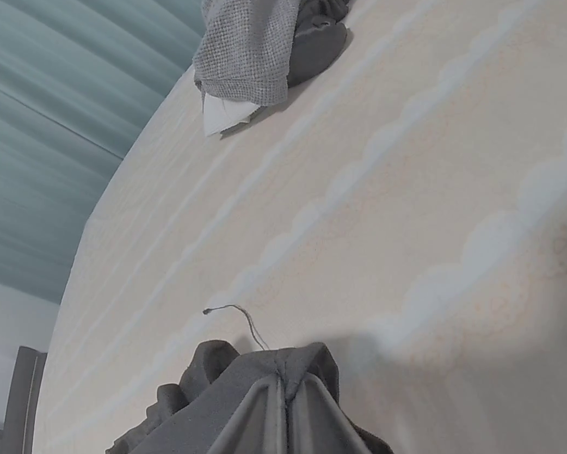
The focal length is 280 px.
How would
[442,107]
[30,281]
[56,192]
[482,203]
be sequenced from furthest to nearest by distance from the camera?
[30,281] → [56,192] → [442,107] → [482,203]

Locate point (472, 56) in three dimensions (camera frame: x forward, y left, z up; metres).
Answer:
(0.120, -0.100, 0.090)

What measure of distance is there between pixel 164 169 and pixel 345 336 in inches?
16.73

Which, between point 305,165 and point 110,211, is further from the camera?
point 110,211

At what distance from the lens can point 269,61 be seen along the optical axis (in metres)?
0.201

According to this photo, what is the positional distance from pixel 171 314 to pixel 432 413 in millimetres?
205

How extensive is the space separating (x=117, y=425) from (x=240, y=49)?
1.175ft

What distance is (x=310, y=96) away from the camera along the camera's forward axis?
0.696 ft

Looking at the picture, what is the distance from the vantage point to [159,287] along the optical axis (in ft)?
0.853

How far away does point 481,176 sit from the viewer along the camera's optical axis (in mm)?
97

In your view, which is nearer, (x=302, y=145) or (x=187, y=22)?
(x=302, y=145)

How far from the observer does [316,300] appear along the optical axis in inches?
5.10

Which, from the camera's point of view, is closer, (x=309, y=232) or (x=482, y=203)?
(x=482, y=203)

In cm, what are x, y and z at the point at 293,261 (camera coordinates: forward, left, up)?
(15.1, -0.5, -1.8)

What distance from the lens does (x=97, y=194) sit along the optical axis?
5.146ft

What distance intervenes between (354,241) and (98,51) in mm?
1574

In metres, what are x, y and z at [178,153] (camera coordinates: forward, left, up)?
(0.422, 0.166, 0.117)

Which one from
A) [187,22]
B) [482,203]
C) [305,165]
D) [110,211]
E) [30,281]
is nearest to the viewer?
[482,203]

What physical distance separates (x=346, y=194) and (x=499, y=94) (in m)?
0.089

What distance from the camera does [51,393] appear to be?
515mm

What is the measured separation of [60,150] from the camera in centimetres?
131.8

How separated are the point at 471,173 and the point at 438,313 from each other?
0.057m

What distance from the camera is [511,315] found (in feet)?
0.238
